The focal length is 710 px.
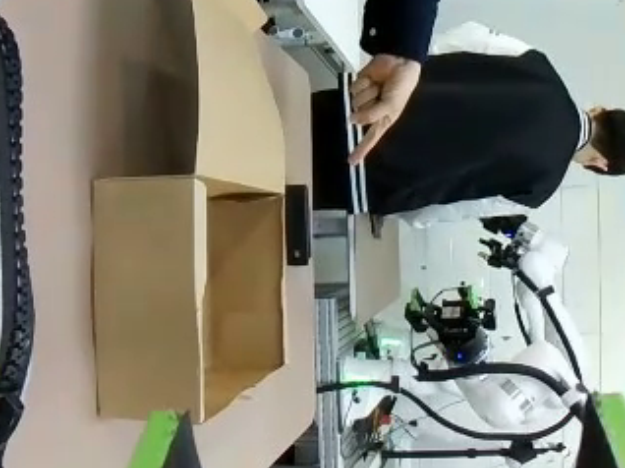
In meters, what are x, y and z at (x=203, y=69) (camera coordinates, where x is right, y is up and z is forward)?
(-0.081, 0.121, 0.515)

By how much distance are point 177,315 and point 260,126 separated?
21.7cm

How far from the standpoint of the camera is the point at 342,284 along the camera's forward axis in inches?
83.99

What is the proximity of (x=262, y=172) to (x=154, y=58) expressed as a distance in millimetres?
144

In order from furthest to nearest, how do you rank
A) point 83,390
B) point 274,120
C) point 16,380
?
point 274,120 → point 83,390 → point 16,380

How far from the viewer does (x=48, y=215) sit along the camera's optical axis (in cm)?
46.7

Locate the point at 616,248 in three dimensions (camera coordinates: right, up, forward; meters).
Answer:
(1.465, -0.081, 3.234)

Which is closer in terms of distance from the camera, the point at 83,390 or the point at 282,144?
the point at 83,390

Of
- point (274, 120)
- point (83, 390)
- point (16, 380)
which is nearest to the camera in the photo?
point (16, 380)

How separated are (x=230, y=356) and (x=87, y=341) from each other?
243mm

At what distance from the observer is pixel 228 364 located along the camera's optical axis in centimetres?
72.5

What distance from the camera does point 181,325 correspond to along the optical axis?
0.507m

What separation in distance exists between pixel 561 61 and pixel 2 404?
3372 mm

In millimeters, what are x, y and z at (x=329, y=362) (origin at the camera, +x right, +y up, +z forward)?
(46, -364, 1993)

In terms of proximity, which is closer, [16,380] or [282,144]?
[16,380]

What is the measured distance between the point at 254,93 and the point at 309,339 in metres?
0.590

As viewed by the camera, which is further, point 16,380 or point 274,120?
point 274,120

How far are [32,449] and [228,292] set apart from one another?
0.335 meters

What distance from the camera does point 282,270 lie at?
72.9 centimetres

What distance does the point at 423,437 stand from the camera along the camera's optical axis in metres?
3.000

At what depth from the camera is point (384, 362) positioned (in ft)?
7.396

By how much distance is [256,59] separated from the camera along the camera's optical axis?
66.4cm

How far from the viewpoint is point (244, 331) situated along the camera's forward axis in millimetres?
739
